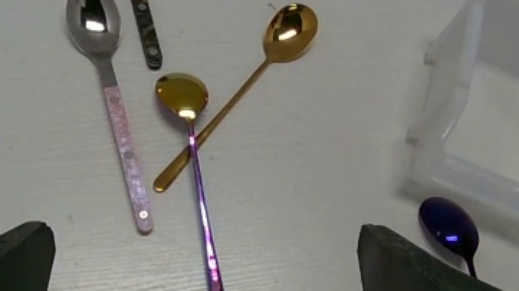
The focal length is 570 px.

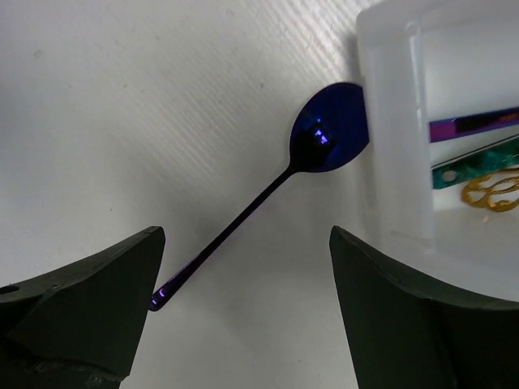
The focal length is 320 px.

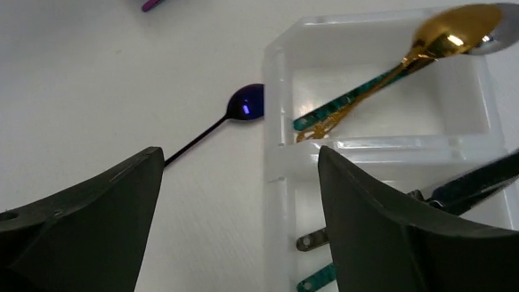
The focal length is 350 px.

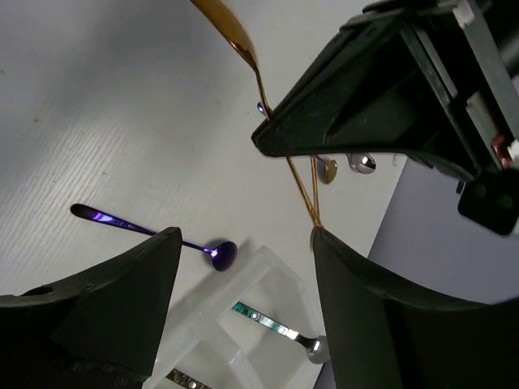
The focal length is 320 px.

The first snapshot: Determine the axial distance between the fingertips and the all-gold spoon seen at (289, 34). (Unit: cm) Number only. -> 30.4
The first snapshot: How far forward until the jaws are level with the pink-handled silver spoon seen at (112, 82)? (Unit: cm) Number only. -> 24.6
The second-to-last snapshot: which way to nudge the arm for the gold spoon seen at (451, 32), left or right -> right
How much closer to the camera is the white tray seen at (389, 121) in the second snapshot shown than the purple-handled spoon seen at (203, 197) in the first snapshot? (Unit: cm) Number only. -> 26.6
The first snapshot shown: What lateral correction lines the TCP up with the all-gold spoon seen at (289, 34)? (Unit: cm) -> right 5.8
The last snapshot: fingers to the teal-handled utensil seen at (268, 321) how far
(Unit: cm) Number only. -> 32.4
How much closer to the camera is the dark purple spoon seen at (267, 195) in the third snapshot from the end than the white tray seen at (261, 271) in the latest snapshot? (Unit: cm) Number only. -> 20.1
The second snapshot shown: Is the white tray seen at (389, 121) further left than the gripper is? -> No
